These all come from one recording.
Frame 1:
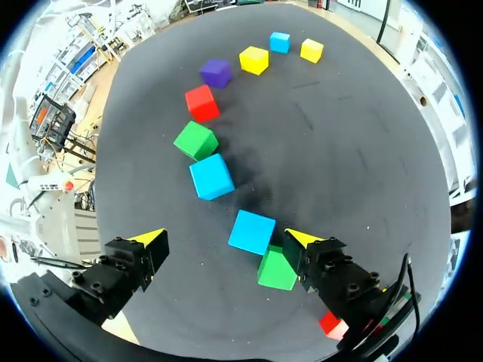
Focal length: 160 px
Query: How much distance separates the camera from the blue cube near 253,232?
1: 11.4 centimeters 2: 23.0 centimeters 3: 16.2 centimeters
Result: 1
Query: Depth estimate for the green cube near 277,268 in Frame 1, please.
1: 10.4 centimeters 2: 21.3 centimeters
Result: 1
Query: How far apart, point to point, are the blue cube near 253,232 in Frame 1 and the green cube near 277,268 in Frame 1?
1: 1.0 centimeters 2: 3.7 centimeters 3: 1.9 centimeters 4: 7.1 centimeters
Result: 2
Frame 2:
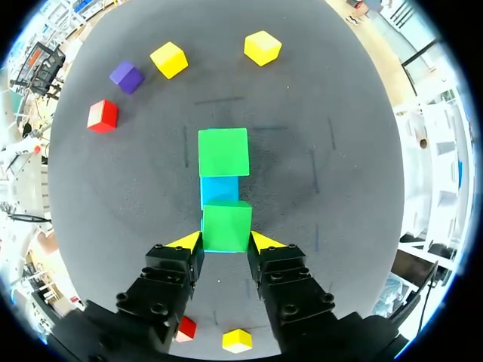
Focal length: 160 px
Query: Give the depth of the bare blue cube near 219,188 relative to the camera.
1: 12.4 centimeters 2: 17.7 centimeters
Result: 1
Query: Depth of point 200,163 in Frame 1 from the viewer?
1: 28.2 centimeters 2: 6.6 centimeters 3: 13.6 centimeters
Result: 3
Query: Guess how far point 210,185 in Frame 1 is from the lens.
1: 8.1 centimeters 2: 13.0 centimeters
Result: 2
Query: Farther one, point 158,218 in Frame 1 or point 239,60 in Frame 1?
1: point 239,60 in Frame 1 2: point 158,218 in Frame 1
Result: 1
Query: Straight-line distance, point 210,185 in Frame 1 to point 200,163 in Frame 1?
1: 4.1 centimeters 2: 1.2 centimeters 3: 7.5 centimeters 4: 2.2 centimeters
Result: 4
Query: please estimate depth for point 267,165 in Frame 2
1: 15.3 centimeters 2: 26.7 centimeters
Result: 1
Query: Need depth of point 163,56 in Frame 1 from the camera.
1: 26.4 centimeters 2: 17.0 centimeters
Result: 1
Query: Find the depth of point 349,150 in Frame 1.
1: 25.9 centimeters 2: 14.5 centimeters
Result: 2
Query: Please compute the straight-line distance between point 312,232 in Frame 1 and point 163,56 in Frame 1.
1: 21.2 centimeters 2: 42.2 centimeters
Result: 2
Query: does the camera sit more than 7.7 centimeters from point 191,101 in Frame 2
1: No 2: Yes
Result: 2
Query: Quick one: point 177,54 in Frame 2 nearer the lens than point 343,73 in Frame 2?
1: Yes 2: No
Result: 1
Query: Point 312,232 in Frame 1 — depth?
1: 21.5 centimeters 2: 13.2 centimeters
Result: 2
